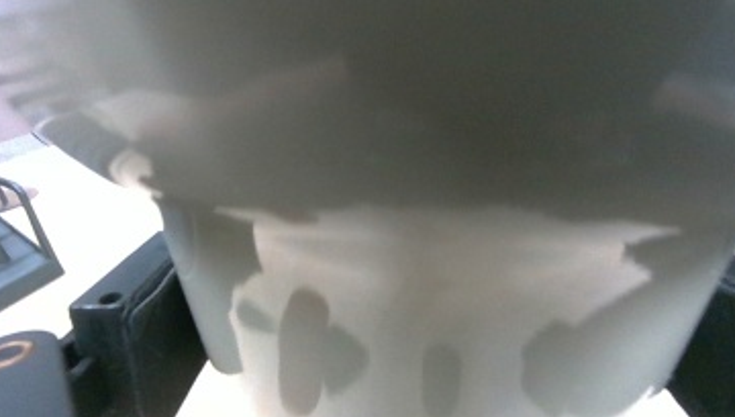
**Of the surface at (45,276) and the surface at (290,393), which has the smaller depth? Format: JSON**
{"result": "surface at (290,393)"}

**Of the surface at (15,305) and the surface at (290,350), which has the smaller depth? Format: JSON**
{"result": "surface at (290,350)"}

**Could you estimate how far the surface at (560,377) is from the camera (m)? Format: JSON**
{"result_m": 0.060}

